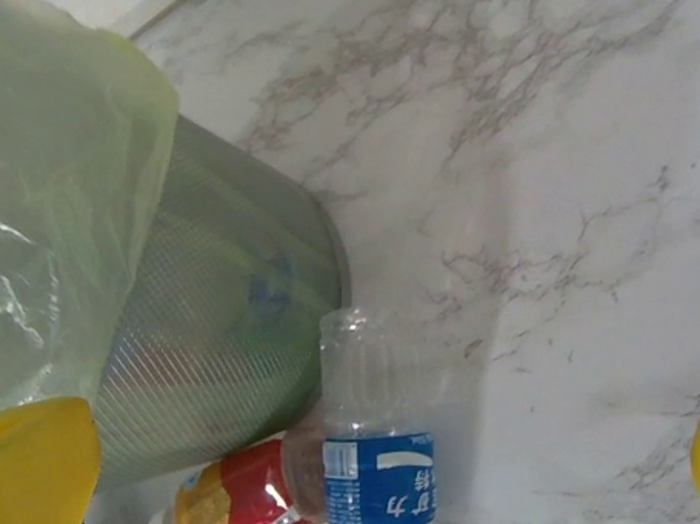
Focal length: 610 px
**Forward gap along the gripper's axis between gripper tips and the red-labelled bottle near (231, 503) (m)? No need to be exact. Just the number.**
0.18

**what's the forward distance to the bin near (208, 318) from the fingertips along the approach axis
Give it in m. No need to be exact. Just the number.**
0.17

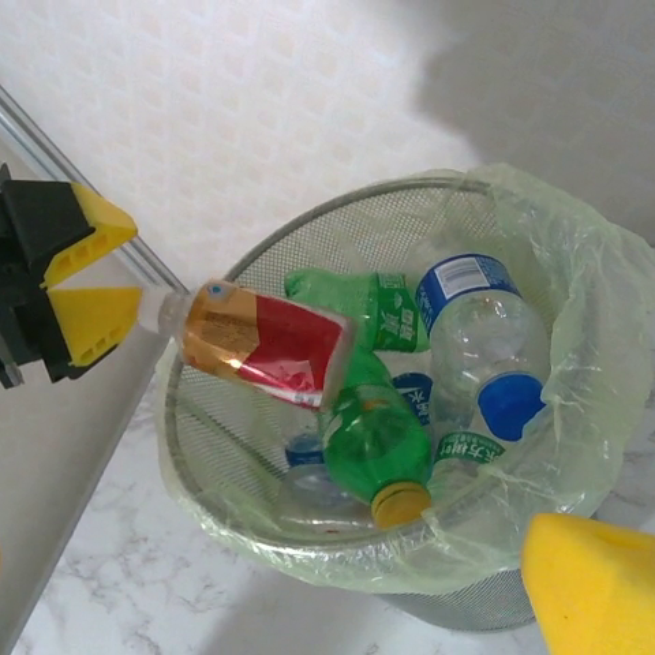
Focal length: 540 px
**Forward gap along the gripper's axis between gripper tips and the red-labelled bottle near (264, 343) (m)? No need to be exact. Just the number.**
0.20

